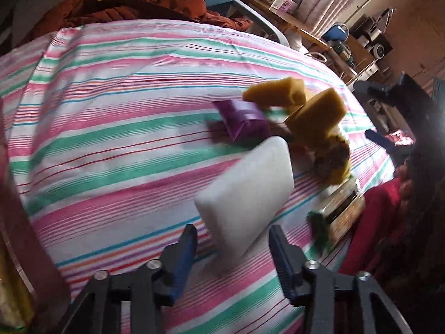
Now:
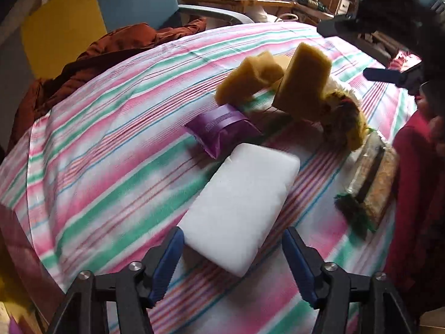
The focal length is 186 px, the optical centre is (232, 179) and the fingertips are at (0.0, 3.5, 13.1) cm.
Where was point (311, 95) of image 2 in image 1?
[320, 130]
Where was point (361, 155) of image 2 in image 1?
[337, 190]
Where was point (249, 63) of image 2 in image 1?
[289, 82]
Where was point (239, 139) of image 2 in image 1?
[254, 135]
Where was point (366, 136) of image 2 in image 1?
[346, 179]
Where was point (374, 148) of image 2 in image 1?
[350, 190]
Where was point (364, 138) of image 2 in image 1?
[344, 179]
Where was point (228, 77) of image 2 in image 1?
[265, 84]
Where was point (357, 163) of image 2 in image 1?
[333, 195]
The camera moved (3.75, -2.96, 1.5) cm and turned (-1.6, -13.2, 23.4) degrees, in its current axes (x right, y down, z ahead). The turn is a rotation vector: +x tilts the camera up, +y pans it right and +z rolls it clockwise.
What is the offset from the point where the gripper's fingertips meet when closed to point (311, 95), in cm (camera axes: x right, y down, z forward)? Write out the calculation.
Same point in image 1: (320, 130)
Lens distortion: too large to triangulate
Estimated depth ≈ 16.5 cm
Right of the camera ≈ 8.2 cm
Down from the camera ≈ -8.6 cm
Offset = (right, down, depth) - fingertips = (8.2, -8.6, 16.5) - (0.0, 3.5, 13.1) = (8.2, -12.1, 3.4) cm
Would the fingertips close on that exact spot? no
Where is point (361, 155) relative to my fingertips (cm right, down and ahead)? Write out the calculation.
Same point in image 1: (337, 190)
Lens distortion: too large to triangulate
Estimated depth ≈ 15.7 cm
Right of the camera ≈ 13.3 cm
Down from the camera ≈ -2.4 cm
Offset = (right, down, depth) - fingertips = (13.3, -2.4, 15.7) - (0.0, 3.5, 13.1) = (13.3, -5.9, 2.6) cm
Would the fingertips close on that exact spot? no
